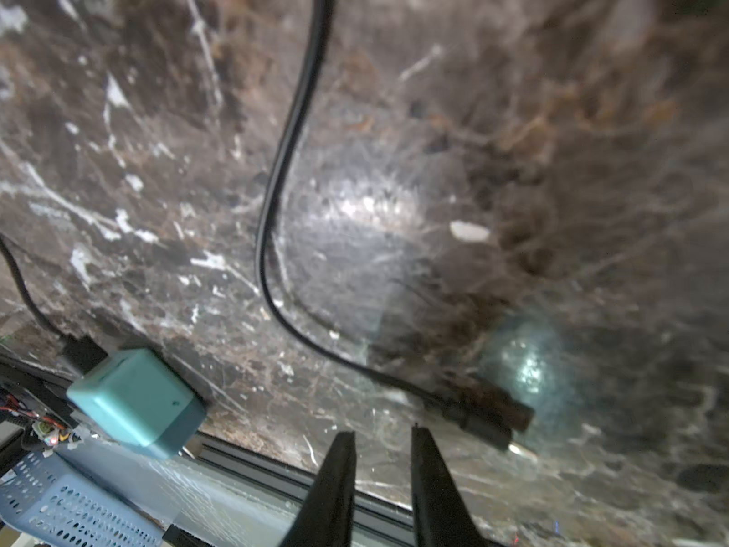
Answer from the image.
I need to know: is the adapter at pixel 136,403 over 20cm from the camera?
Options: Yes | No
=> No
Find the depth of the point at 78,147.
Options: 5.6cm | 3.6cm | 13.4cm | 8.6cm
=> 8.6cm
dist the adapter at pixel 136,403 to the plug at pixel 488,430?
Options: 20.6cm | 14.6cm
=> 14.6cm
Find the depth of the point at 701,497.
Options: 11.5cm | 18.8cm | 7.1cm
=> 7.1cm
